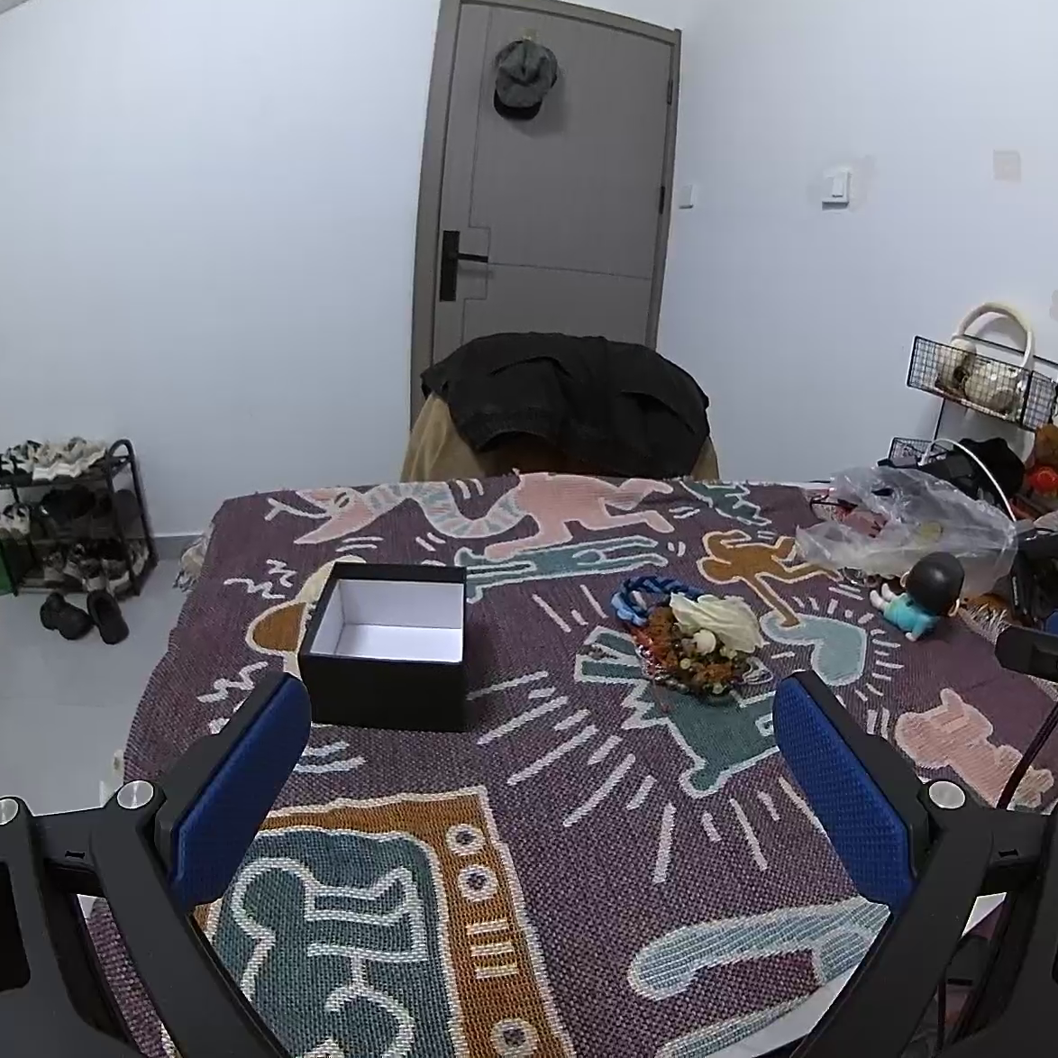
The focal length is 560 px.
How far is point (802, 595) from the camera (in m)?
0.523
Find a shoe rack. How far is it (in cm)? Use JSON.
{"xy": [66, 518], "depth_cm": 135.8}
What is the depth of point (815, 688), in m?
0.101
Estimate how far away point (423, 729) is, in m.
0.337
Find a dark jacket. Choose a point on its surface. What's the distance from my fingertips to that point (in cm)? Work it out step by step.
Where the fingertips would meet: at (537, 657), depth ≈ 13.1 cm
Dark jacket: at (566, 401), depth ≈ 89.4 cm
Ahead = object depth - fingertip depth = 89.4 - 13.1 = 76.3 cm
Right of the fingertips ≈ 4.6 cm
Down from the fingertips ≈ -21.6 cm
Straight-line distance = √(ahead² + right² + down²) = √(76.3² + 4.6² + (-21.6)²) = 79.4 cm
